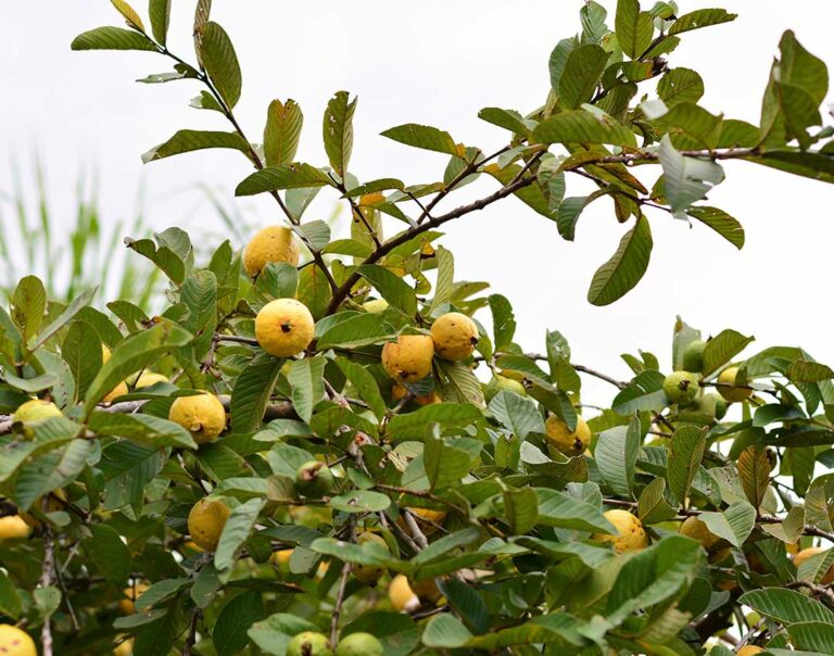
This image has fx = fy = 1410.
Input: how far away is the thin twig located at (342, 589) from the camera in this shot
In m, please.
Output: 1.22
Input: Does the yellow guava fruit located at (283, 327) measure wider than 0.03 m across? Write 1 for yes and 0 for no.
Output: 1
Input: Give me the direct distance from the thin twig located at (342, 589) to the tree branch located at (420, 230). In m, please.
Output: 0.51
